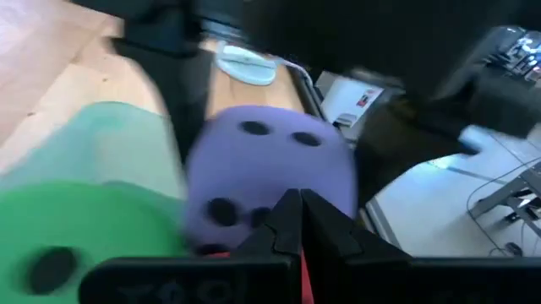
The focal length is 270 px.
Question: Tell me the distance from the viewpoint to the spot at pixel (187, 62). Report lengths in inches. Digits only.
Answer: 4.4

Question: Which one's nearer, the spot at pixel (195, 40) or the spot at pixel (387, 63)?
Answer: spot at pixel (387, 63)

Question: Distance from camera to the spot at pixel (122, 107): does it exceed 26 inches? (yes/no)
Answer: no

Question: the spot at pixel (212, 197) further from lens than the spot at pixel (108, 154)
(yes/no)
Answer: no

Question: What distance separates the spot at pixel (219, 136) from the camera? Report lengths in inches. Digits only.
Answer: 5.2

